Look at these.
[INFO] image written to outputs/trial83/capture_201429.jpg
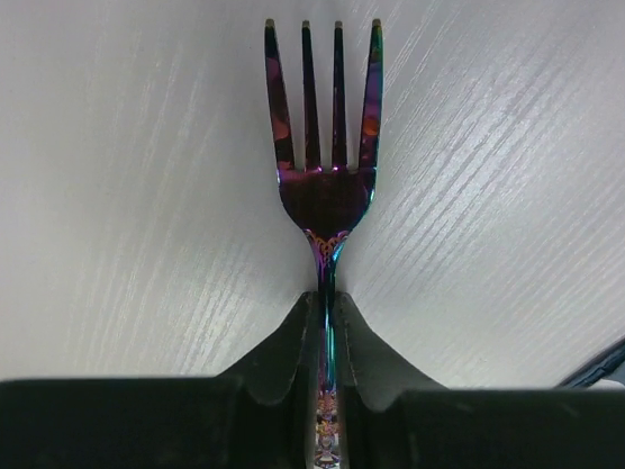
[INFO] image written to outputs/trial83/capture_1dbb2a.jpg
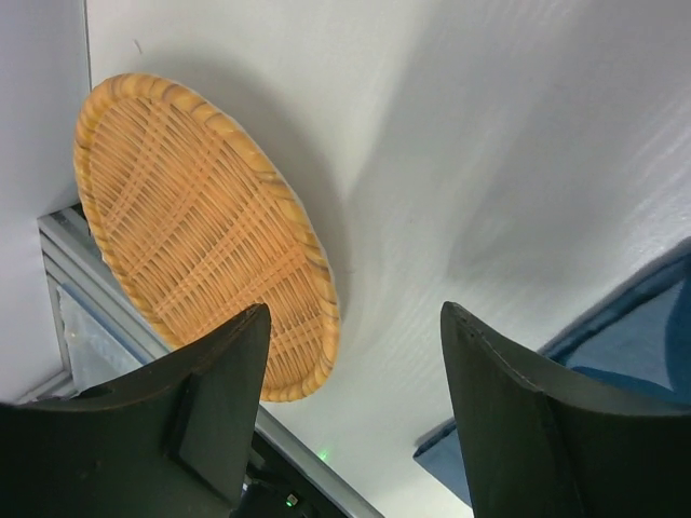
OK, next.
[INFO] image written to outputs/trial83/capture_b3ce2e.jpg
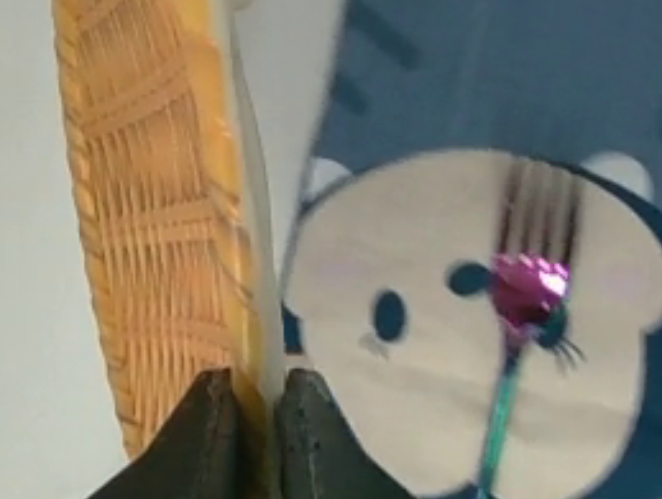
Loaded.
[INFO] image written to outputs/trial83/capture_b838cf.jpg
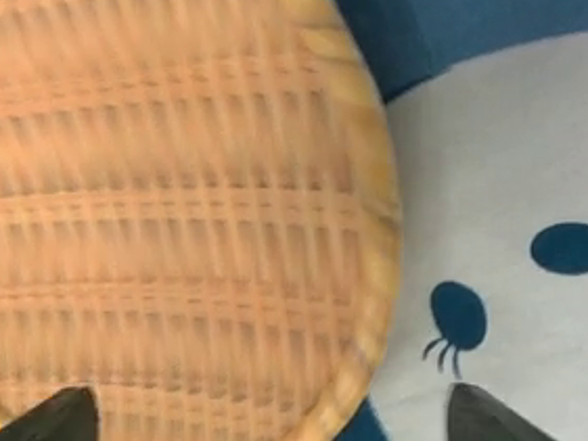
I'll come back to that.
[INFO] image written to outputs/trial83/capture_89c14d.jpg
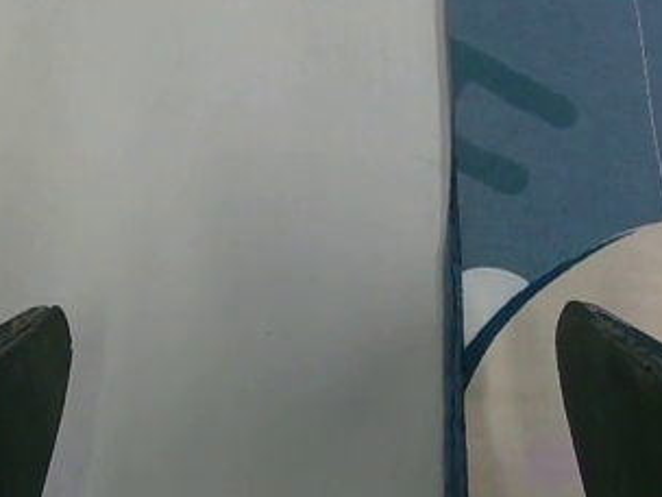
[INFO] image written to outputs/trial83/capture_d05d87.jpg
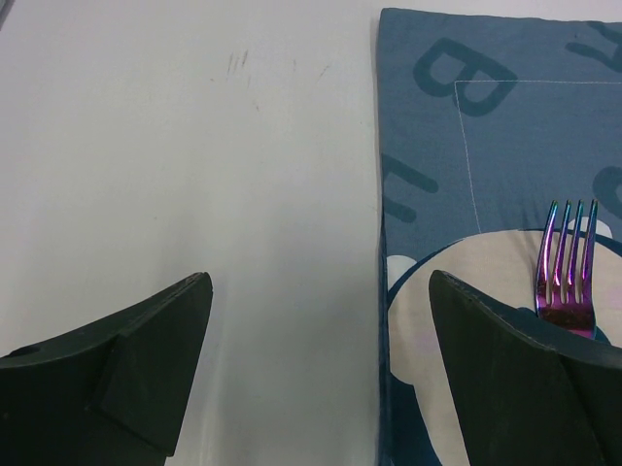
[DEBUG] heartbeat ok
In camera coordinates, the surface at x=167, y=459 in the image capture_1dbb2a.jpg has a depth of 7.1 cm.
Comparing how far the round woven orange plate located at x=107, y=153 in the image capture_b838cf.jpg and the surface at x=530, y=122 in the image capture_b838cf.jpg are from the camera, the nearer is the surface at x=530, y=122 in the image capture_b838cf.jpg.
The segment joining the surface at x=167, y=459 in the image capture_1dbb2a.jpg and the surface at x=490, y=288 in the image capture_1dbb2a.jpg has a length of 11.5 cm.
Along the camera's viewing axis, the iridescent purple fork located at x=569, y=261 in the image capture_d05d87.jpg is 18.4 cm out.
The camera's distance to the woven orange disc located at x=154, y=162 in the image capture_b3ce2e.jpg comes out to 17.6 cm.
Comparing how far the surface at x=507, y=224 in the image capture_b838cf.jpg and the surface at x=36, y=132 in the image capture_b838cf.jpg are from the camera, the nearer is the surface at x=507, y=224 in the image capture_b838cf.jpg.
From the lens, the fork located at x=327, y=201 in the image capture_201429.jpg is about 11.4 cm away.
